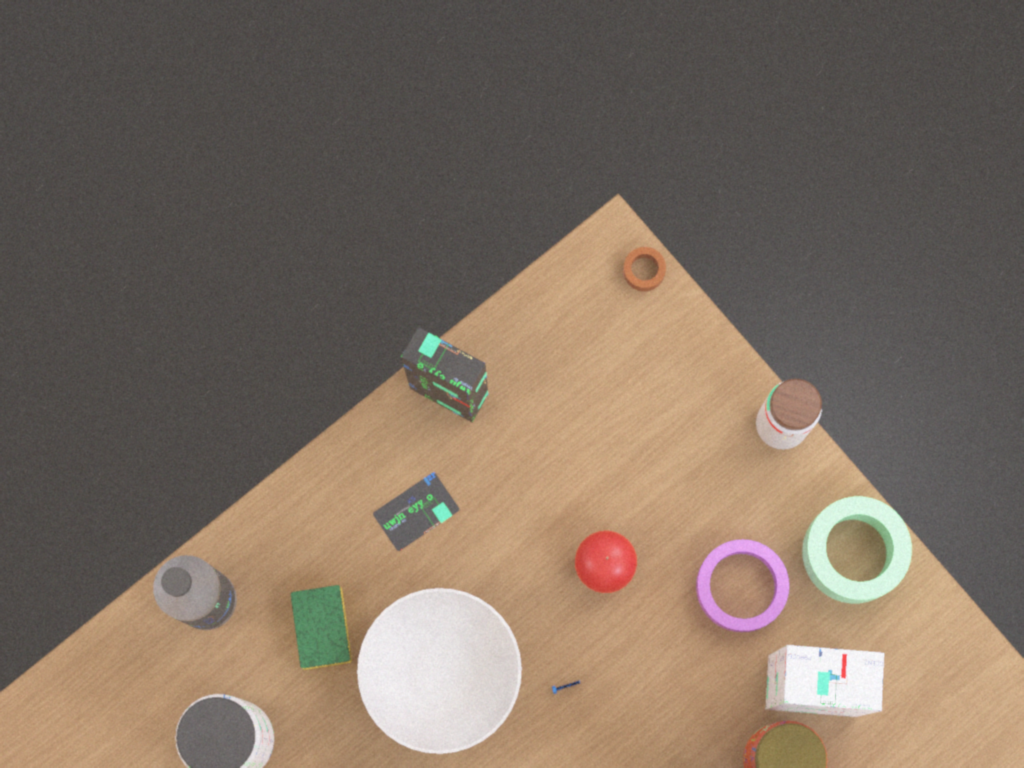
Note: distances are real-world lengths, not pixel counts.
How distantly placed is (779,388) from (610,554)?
0.261 metres

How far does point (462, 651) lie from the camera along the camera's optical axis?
235.0 centimetres

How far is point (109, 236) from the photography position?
342.5cm

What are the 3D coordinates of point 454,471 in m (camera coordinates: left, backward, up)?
(0.066, -2.393, -0.100)

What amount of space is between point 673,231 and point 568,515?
3.709 feet

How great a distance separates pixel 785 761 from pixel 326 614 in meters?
0.531

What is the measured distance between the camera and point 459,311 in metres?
3.397

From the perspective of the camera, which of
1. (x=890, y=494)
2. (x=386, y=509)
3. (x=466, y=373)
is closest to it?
(x=466, y=373)

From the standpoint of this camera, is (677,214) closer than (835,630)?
No

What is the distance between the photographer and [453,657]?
2348 mm

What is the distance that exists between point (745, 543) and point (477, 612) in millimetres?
312

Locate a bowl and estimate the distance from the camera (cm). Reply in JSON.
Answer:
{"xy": [439, 670], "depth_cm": 234.6}

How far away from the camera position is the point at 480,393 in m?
2.330

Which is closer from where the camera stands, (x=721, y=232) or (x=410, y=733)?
(x=410, y=733)

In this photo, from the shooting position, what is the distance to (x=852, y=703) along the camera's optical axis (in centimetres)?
217.1

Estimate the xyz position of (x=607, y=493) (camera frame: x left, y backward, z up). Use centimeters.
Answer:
(-10.9, -238.7, -12.5)

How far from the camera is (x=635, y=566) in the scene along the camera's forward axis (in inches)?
91.67

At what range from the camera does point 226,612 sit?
7.610ft
